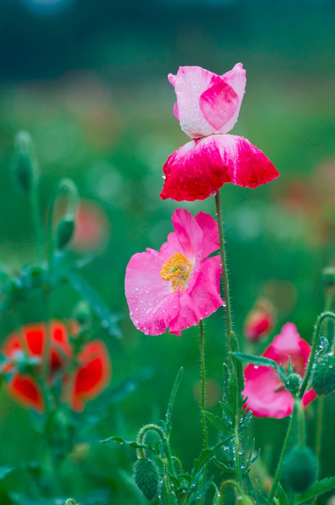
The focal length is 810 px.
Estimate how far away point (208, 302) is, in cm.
44.7
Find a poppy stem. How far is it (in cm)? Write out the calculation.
Position in the image: (203, 397)
Edge pixels: (201, 319), (203, 501)
Size in pixels = √((203 - 201)² + (501 - 319)²) = 182 px
Real size ≈ 10.2 cm
Distance from the camera = focal length · real size / size in pixels = 810 · 10.2 / 182 = 45.4 cm
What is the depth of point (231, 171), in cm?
43.3
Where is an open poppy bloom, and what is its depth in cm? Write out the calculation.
Position in the image: (211, 137)
Edge pixels: (207, 70), (214, 193)
Size in pixels = √((214 - 207)² + (193 - 70)²) = 123 px
Real size ≈ 6.8 cm
Distance from the camera = focal length · real size / size in pixels = 810 · 6.8 / 123 = 44.8 cm
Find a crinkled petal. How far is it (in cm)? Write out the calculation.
Position in the image: (214, 168)
Edge pixels: (165, 176), (266, 157)
Size in pixels = √((266 - 165)² + (176 - 157)²) = 103 px
Real size ≈ 5.6 cm
Distance from the camera = focal length · real size / size in pixels = 810 · 5.6 / 103 = 44.0 cm
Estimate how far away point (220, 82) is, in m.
0.45
